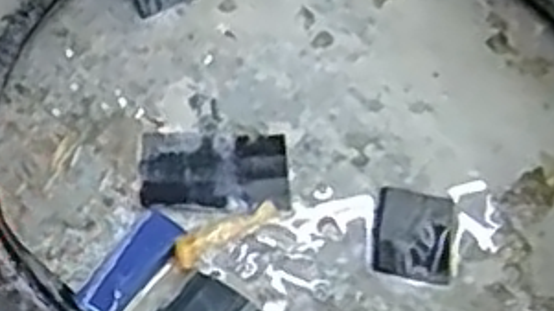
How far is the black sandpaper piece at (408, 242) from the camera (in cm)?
79.4
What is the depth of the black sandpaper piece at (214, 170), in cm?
81.0
